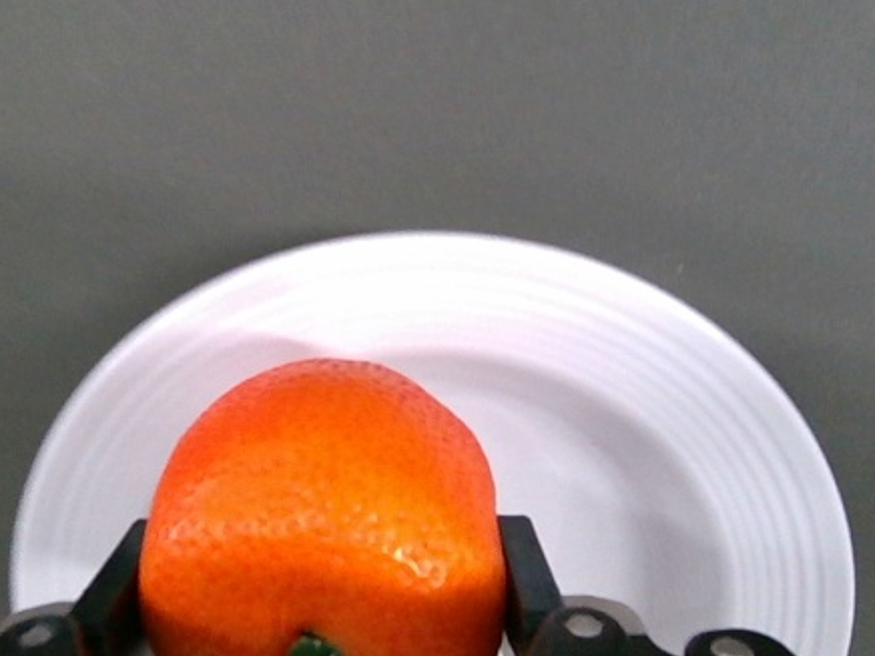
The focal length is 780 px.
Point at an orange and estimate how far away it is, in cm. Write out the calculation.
Position in the image: (320, 556)
Opposite edges: (139, 561), (502, 561)
Size in pixels = 502 - 139 = 363 px
Real size ≈ 6.0 cm
Distance = focal length · real size / size in pixels = 780 · 6.0 / 363 = 12.9 cm
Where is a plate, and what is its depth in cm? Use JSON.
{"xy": [639, 406], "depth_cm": 18.9}
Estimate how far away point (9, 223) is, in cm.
21.6
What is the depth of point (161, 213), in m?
0.21
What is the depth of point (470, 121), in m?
0.20
